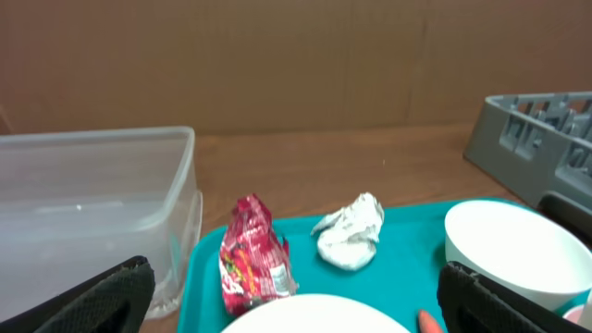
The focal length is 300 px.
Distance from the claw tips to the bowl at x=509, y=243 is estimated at 31.1 centimeters.
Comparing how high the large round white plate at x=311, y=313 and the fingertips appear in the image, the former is lower.
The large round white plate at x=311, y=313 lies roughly 17.2 centimeters from the fingertips.
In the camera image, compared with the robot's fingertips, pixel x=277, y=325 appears lower.
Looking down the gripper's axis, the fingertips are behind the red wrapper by 13.6 centimeters.
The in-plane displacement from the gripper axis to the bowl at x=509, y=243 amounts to 22.1 centimeters to the right and 13.5 centimeters down.
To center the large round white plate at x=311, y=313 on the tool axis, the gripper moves 1.2 centimeters to the right and 14.2 centimeters down.
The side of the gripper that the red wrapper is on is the left.
